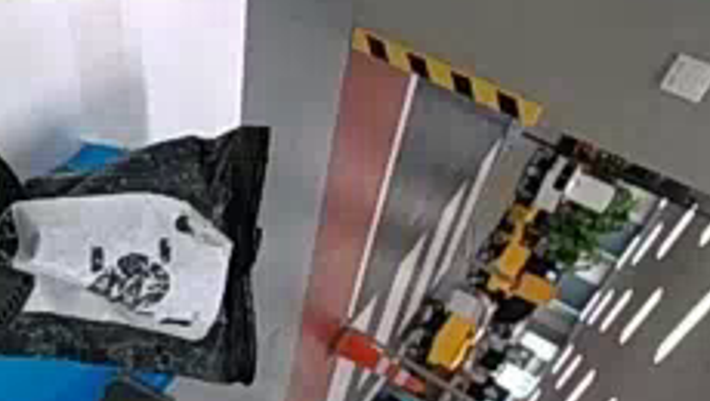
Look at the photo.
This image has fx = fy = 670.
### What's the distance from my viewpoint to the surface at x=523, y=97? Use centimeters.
259.7 cm.

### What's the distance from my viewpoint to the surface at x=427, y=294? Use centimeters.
787.8 cm.

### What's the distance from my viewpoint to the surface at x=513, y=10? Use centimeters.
245.0 cm.

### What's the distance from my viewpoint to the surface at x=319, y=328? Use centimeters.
463.9 cm.

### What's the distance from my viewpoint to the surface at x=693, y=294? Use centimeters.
702.2 cm.

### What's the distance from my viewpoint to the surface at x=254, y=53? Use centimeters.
225.1 cm.

